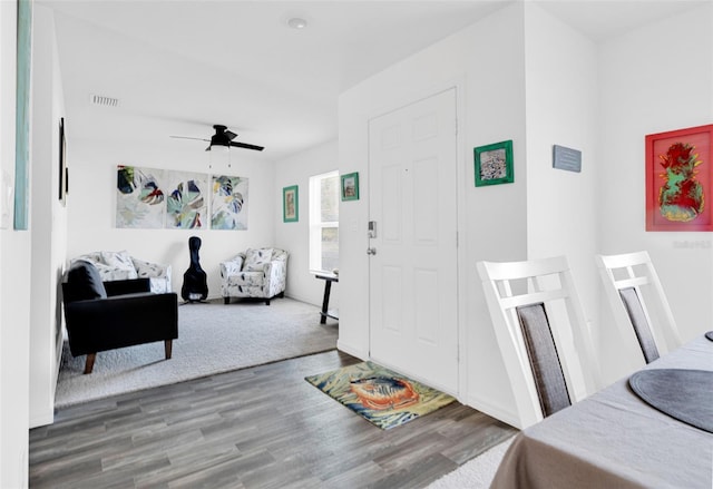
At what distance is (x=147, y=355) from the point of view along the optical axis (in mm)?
3383

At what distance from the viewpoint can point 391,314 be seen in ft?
9.96

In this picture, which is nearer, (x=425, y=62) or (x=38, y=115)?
(x=38, y=115)

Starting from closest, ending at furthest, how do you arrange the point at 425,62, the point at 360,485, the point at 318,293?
the point at 360,485 < the point at 425,62 < the point at 318,293

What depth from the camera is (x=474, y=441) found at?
201cm

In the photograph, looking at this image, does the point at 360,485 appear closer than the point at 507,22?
Yes

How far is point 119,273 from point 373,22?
4.10 m

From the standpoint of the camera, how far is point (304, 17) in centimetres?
233

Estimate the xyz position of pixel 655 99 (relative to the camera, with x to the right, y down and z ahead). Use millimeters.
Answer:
(1783, -863, 2352)

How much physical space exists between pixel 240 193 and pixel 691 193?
19.1 ft

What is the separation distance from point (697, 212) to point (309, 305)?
450 cm

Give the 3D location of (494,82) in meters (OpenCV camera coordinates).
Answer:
(0.79, -0.93, 2.28)

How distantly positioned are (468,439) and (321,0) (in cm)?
248

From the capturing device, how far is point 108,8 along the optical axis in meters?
2.24

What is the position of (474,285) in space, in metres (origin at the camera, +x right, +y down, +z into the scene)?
(0.71, 0.25, 2.38)

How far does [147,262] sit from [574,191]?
5.23 metres

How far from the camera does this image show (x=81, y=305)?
9.30 feet

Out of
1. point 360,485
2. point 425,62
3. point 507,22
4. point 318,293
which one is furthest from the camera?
point 318,293

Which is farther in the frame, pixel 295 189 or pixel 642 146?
pixel 295 189

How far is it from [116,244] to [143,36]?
151 inches

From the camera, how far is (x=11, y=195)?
93 cm

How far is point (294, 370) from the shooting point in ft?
10.0

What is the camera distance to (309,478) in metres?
1.73
